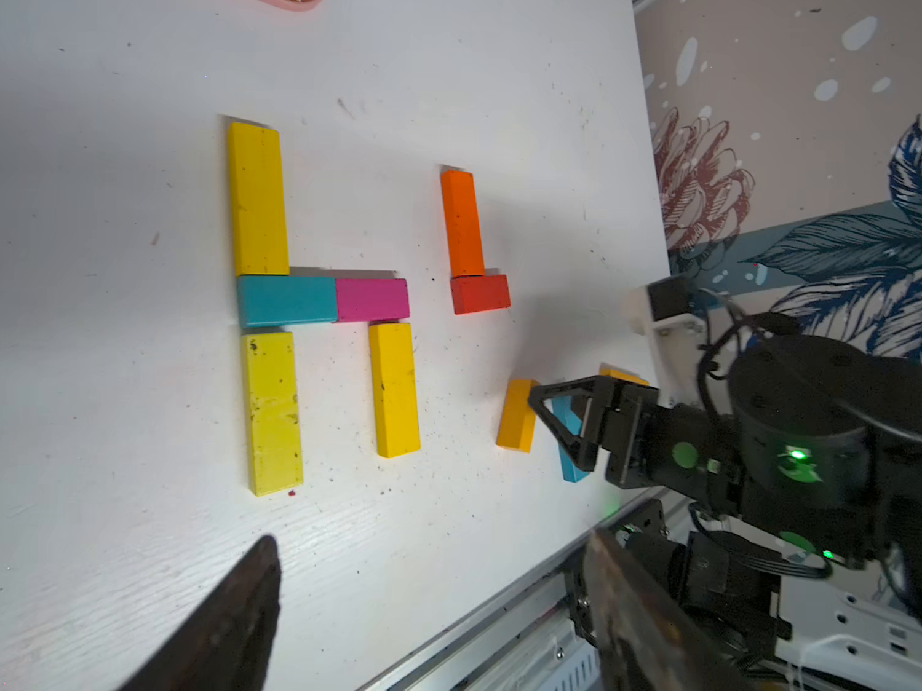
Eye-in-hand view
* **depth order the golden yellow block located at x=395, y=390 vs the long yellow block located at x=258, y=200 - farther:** the golden yellow block
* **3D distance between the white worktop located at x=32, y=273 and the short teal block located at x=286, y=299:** 11.9 centimetres
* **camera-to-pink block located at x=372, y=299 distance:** 29.6 centimetres
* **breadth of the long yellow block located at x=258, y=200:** 3.1 centimetres
